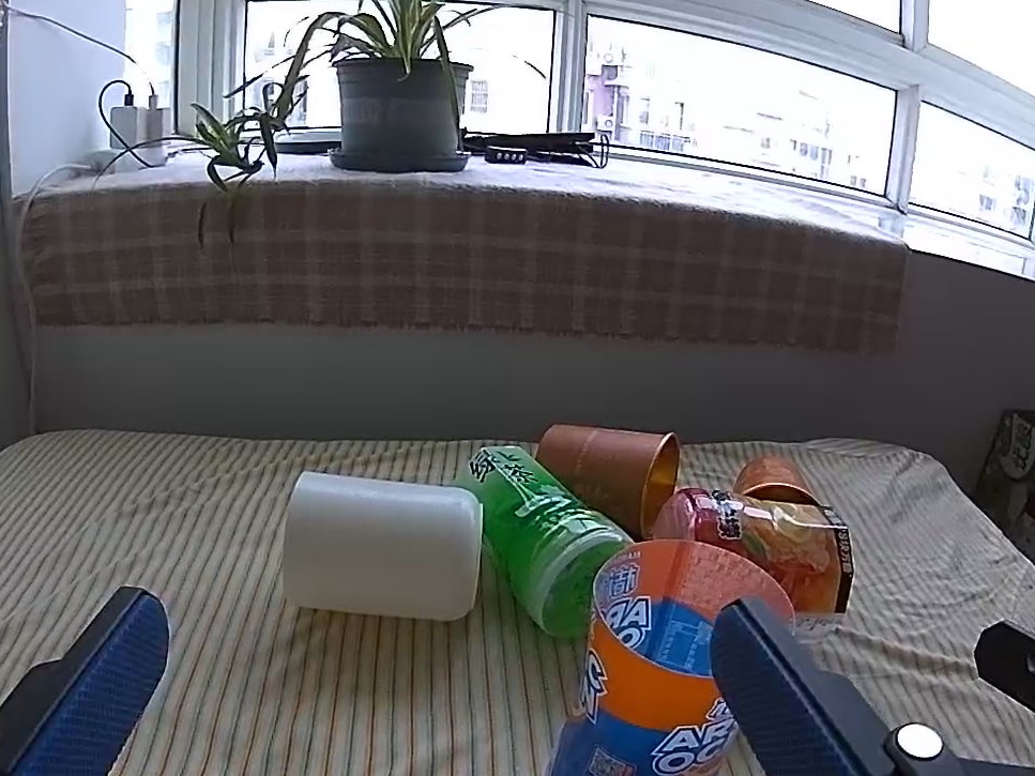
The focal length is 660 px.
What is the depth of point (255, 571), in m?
0.37
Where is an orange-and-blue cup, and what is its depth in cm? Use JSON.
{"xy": [647, 736], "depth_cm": 17.1}
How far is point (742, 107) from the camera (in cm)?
122.3
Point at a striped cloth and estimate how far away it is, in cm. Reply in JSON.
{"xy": [320, 775], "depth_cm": 24.8}
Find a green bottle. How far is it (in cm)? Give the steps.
Location: (546, 538)
Edge pixels: (505, 575), (572, 492)
Apparent size = √((572 - 505)² + (575 - 492)²) = 107 px
True size ≈ 5.6 cm
Depth = focal length · true size / apparent size = 660 · 5.6 / 107 = 34.5 cm
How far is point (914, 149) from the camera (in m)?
1.21
